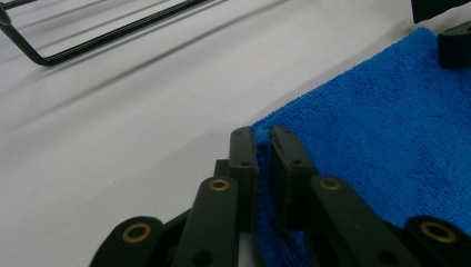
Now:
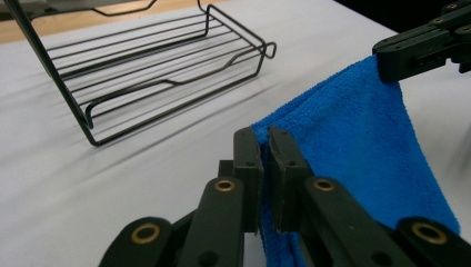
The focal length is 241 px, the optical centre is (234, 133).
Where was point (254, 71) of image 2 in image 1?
out of view
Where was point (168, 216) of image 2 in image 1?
[171, 186]
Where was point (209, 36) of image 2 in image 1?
out of view
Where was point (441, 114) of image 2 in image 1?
out of view
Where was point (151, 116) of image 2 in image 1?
[139, 19]
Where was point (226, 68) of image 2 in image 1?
out of view
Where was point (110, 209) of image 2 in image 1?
[72, 173]
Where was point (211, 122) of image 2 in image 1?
[237, 32]
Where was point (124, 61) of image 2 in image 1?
out of view
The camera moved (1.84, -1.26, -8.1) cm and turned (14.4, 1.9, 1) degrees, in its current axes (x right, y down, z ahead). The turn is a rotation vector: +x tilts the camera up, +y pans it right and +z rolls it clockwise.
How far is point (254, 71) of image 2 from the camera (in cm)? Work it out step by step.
In image 1: out of view, so can't triangulate
Depth ≈ 30.5 cm
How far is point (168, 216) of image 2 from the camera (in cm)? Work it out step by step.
In image 1: (171, 186)
Lens distortion: small
Corrected for the turn = (171, 186) rotated by (-14.4, -1.9, -1) degrees = (157, 257)
Shift in y = 257 − 216 = 41 px
Pixels from centre = 257 − 133 = 124 px
Depth = (focal length × move down − pixels from centre × move ahead) ÷ shift = (241 × (-1.26) − 124 × (-8.1)) ÷ 41 = (-303.66 − (-1004.4)) ÷ 41 = 700.74 ÷ 41 = 17.1 cm
